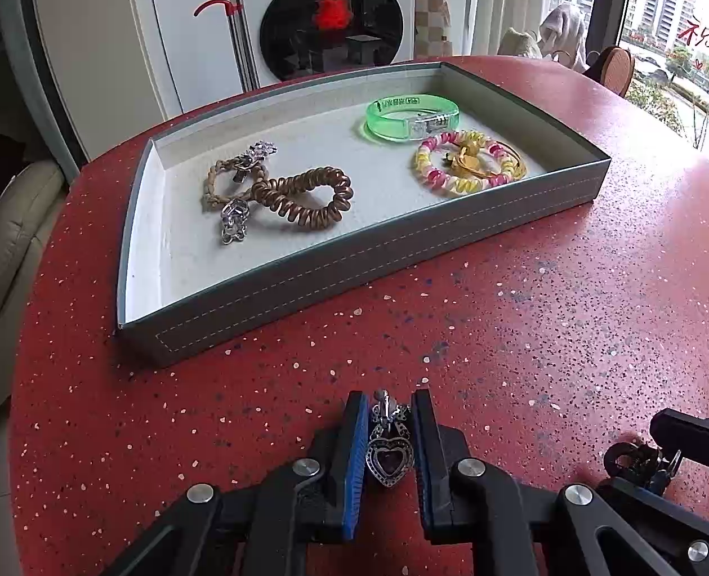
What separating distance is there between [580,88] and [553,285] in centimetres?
41.7

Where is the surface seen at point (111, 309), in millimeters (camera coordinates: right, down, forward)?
(-153, 10, 179)

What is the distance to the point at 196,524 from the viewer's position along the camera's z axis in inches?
2.20

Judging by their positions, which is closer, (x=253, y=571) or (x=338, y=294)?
(x=253, y=571)

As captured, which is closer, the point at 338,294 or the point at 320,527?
the point at 320,527

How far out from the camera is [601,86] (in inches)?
15.03

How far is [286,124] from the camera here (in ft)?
0.933

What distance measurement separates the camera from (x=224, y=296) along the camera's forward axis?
0.133 metres

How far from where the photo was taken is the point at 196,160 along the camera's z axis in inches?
10.47

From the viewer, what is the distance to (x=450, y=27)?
107.3 cm

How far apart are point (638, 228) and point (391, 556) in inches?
9.69

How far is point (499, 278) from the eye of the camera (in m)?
0.162

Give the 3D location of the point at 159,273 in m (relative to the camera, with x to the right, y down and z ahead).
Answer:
(-0.117, -0.010, 0.185)

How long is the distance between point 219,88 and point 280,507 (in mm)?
1281

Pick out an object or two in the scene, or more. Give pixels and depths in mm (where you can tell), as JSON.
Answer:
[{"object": "pink-yellow spiral tie", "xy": [468, 163]}, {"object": "braided bracelet", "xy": [232, 179]}, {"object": "brown spiral hair tie", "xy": [302, 196]}, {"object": "grey tray", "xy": [364, 258], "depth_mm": 151}, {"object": "silver heart pendant", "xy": [389, 447], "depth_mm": 114}, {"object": "green bangle", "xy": [412, 115]}]

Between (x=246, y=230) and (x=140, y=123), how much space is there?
0.839 metres

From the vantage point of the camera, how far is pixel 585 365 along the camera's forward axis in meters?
0.128
